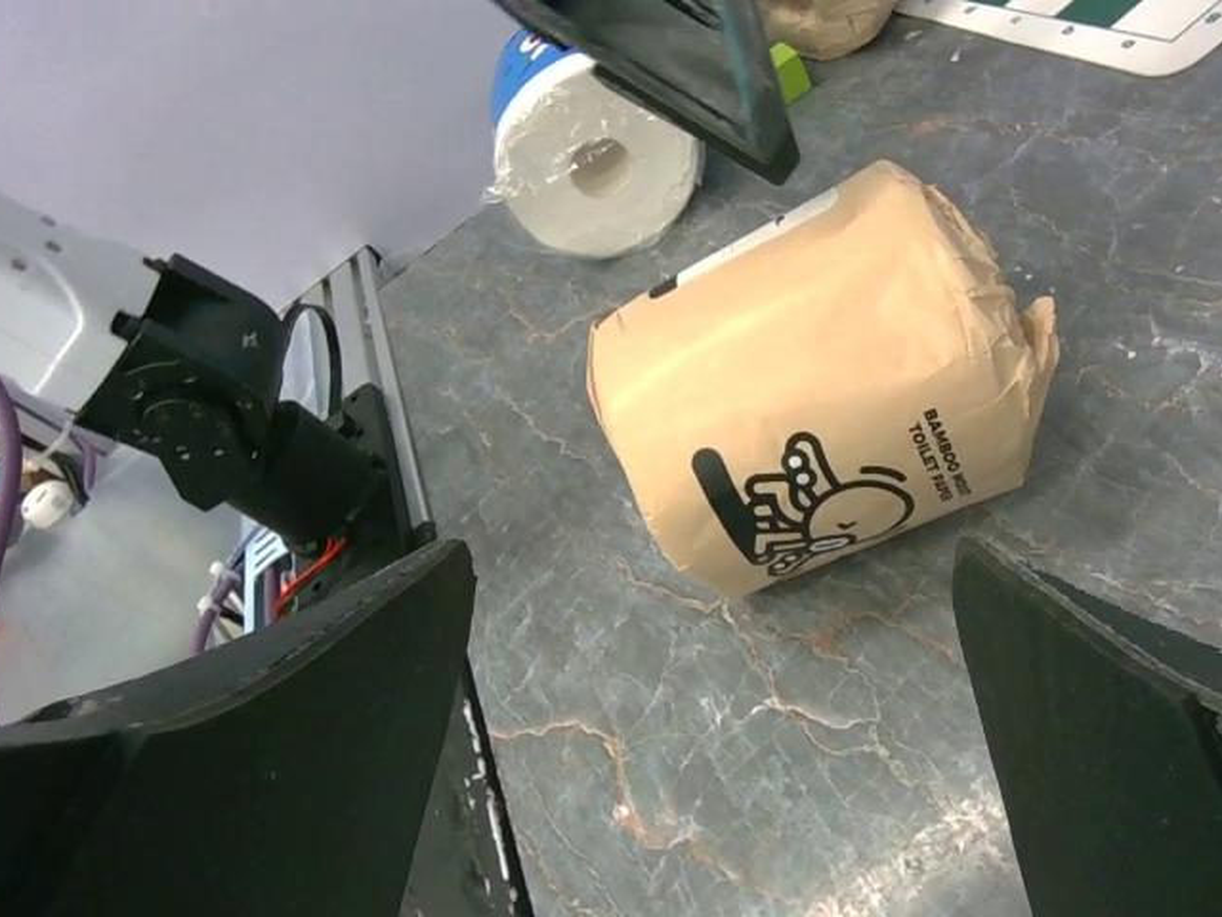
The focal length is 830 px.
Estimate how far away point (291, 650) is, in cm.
9.2
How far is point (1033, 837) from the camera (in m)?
0.113
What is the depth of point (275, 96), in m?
0.600
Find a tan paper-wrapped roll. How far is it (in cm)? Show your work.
Position in the image: (821, 373)
Edges: (631, 482), (1010, 292)
Apparent span = sqrt((1010 - 631)^2 + (482 - 292)^2) = 424 px
Actual span: about 12.5 cm
Depth = focal length * actual span / apparent span = 830 * 12.5 / 424 = 24.5 cm
